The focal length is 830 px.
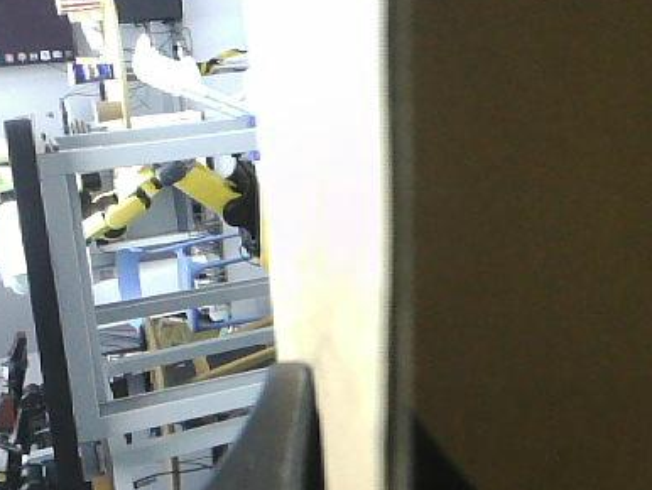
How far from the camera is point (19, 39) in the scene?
3.894 meters

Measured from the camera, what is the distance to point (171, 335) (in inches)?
113.07

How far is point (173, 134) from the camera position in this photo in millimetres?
1515

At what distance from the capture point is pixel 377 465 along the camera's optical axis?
0.287ft

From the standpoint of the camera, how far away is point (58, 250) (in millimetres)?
1463

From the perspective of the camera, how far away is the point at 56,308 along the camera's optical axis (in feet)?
4.855

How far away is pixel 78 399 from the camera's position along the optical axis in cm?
153.9

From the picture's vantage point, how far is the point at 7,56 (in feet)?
12.769

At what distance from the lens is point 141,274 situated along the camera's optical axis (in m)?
3.318

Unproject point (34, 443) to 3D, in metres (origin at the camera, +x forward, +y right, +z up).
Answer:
(1.773, -0.607, -0.413)
